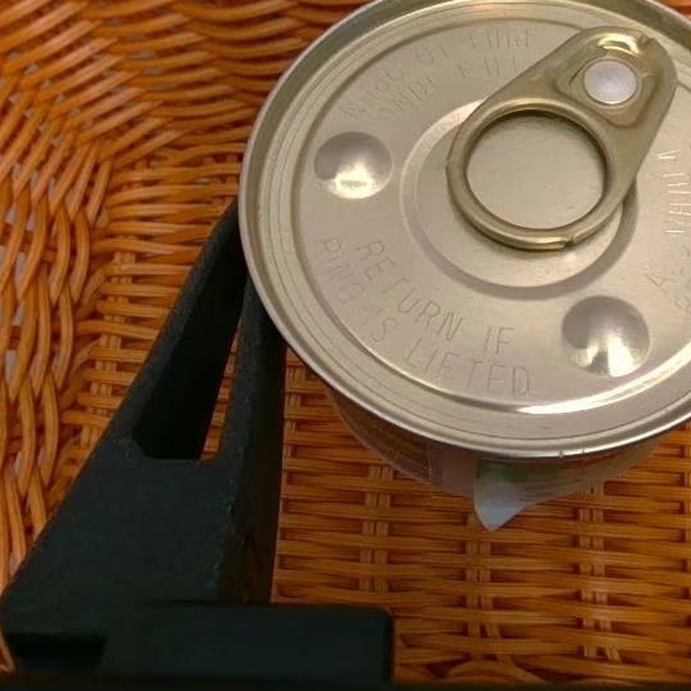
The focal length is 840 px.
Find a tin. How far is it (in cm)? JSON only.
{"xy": [527, 205], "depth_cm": 9.5}
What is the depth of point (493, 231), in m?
0.093
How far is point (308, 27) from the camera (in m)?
0.188
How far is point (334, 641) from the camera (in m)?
0.063
